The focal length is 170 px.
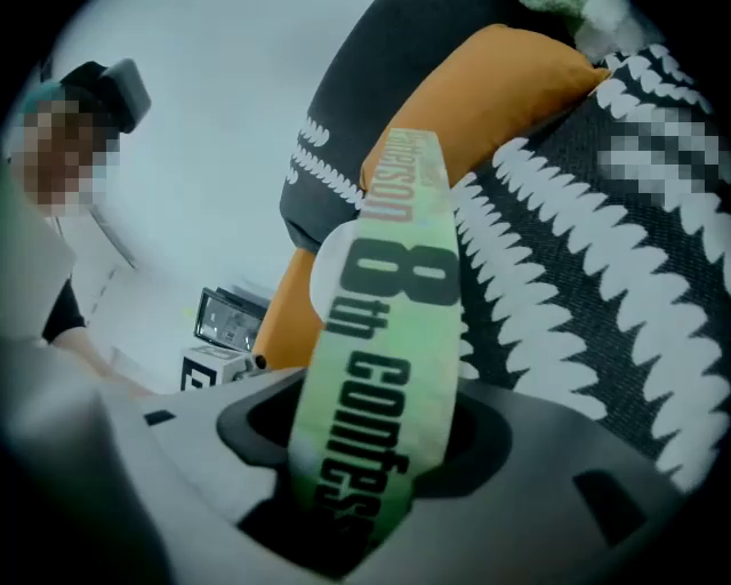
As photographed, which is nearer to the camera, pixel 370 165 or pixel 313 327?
pixel 370 165

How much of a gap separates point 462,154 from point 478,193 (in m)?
0.042

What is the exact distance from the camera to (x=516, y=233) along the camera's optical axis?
0.337 feet

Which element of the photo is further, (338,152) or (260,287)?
(260,287)

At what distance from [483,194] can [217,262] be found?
4.442 ft

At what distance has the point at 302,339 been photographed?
40.4 centimetres

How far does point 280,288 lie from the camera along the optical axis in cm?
44.9

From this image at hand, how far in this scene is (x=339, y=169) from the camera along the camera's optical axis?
0.322m

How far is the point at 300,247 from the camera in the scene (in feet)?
1.651

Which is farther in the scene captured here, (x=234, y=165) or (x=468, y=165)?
(x=234, y=165)

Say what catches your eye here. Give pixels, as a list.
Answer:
- pale green paperback book (377, 344)

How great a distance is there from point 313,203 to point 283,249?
40.0 centimetres

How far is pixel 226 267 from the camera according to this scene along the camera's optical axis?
0.987m

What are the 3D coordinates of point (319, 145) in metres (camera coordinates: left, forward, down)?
(0.091, 0.297, -0.292)

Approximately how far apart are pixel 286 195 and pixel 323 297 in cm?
33.1

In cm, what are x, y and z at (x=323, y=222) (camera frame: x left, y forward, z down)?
(10.5, 44.1, -16.9)

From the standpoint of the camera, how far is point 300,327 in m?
0.412

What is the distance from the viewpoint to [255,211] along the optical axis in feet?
1.870
